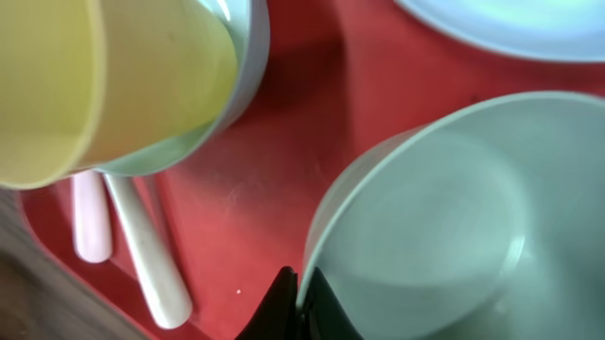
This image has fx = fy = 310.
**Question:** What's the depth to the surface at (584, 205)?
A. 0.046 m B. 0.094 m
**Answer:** B

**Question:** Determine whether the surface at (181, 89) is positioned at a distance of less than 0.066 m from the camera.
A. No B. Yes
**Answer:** A

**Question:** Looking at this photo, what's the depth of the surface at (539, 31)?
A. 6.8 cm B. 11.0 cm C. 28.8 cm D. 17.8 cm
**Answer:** B

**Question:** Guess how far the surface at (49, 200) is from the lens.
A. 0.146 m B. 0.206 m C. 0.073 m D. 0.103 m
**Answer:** B

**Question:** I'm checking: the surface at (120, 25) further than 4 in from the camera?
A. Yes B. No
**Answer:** B

